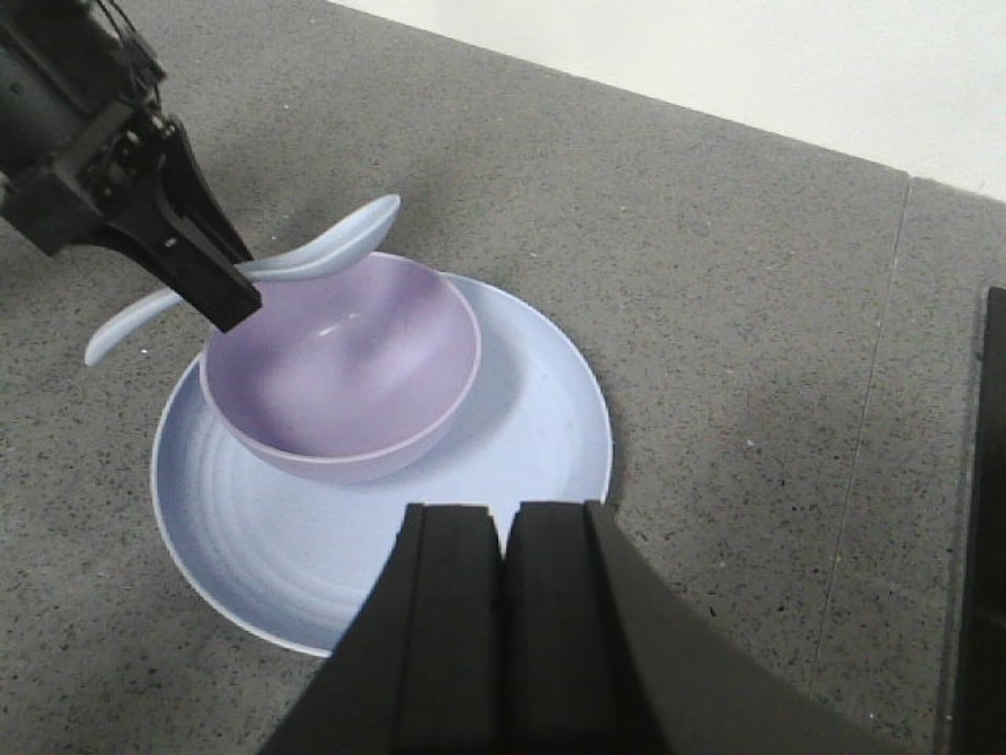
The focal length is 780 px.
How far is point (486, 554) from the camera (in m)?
0.101
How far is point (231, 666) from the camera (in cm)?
33.5
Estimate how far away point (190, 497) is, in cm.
36.7
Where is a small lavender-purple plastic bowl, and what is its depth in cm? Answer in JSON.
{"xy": [348, 376], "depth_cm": 42.3}
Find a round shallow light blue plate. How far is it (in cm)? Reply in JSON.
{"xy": [285, 551], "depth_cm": 36.3}
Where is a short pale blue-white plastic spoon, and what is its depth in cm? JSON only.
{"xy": [354, 236], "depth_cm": 35.5}
